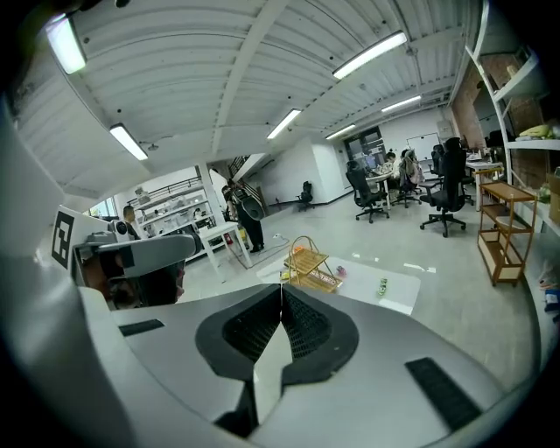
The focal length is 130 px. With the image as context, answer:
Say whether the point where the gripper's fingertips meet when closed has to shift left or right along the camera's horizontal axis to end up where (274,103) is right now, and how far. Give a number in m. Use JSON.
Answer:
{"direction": "left", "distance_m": 0.161}

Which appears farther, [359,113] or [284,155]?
[284,155]

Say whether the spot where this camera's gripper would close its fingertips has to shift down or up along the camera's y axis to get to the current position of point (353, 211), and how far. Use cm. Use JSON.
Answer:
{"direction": "up", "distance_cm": 24.4}

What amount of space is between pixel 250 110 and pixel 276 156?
3.642m

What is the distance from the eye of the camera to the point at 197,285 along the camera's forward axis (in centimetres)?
184.2

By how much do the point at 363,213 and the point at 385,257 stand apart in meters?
1.438

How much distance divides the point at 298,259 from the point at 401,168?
2946mm

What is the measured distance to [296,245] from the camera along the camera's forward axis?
7.733 ft

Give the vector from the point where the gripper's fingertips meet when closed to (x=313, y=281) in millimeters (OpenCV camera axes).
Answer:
(192, 317, 622)

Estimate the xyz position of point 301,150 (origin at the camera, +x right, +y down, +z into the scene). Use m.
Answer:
(0.755, -2.675, 4.865)

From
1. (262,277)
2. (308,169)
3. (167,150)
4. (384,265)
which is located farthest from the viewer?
(308,169)

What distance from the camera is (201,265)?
2636mm

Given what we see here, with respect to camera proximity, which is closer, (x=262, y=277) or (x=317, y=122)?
(x=262, y=277)

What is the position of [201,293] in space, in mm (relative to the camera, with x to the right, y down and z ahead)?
(-1171, 1090, 1603)

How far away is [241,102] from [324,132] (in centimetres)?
368.6

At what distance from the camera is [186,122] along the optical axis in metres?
1.877

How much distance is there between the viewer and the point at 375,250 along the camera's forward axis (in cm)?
143.2

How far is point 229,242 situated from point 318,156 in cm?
432.3

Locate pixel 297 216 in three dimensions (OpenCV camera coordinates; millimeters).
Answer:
(525, -73, 4400)

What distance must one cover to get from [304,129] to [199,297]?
16.491ft

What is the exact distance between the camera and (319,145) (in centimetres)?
471.1

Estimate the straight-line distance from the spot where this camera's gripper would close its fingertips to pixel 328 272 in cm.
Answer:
80.5

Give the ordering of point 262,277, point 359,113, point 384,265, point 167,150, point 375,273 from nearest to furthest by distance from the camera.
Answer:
point 375,273
point 262,277
point 384,265
point 167,150
point 359,113

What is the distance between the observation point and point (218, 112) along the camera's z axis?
1995 mm

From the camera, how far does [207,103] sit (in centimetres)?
165.4

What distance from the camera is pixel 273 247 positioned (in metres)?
2.587
